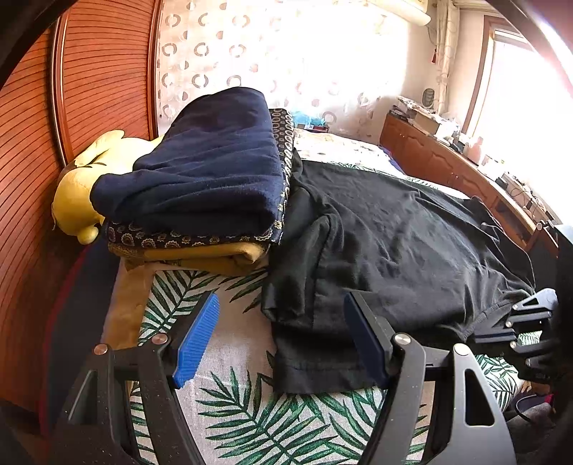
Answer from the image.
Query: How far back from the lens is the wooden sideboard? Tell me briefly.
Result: The camera is 49 inches from the wooden sideboard.
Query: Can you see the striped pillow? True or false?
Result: false
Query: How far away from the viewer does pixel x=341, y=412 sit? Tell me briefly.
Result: Roughly 5 inches.
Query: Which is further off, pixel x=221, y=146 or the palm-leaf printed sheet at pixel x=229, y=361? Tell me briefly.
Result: That's pixel x=221, y=146.
